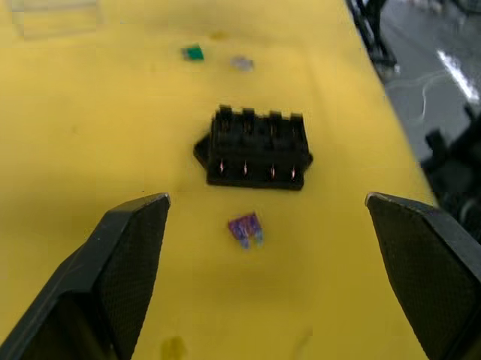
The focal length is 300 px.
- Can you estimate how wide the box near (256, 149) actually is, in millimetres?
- 51 millimetres
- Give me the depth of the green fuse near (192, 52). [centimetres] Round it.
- 27 centimetres
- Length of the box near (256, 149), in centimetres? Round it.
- 8 centimetres
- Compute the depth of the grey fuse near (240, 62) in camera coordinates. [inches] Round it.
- 11 inches
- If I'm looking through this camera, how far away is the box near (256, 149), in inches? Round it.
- 7 inches
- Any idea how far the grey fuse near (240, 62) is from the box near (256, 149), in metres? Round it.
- 0.13 metres
